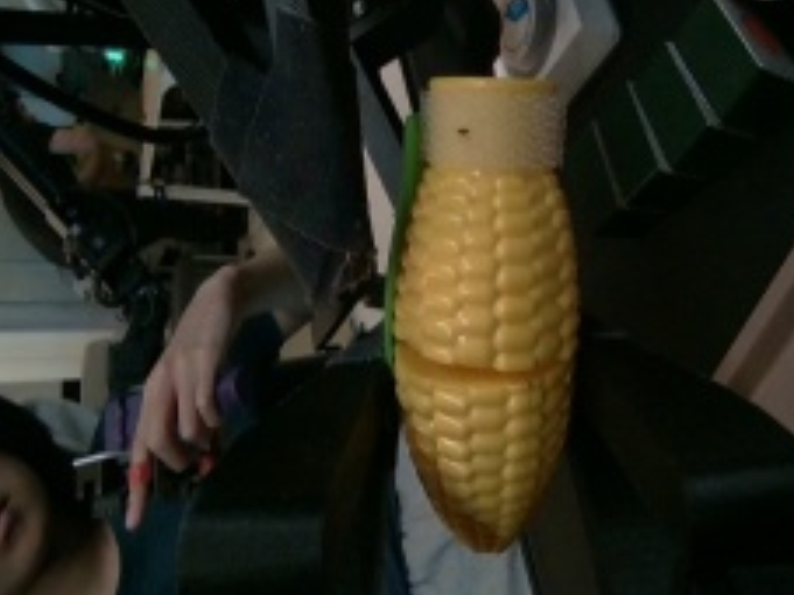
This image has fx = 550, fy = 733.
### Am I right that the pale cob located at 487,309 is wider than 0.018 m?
Yes

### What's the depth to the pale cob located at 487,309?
8.9 cm

